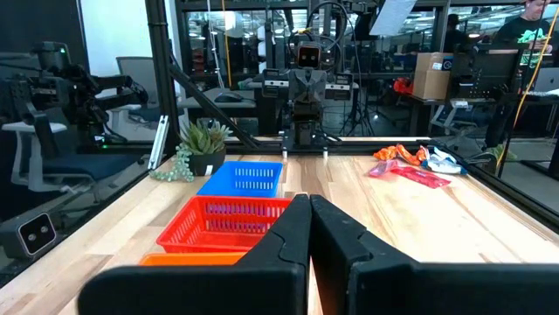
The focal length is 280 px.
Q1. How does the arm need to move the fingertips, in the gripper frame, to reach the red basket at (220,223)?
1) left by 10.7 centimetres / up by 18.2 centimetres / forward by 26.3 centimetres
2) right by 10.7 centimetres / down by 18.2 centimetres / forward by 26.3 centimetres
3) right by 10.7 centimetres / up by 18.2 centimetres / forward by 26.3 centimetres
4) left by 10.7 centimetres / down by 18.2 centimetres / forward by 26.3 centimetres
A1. 4)

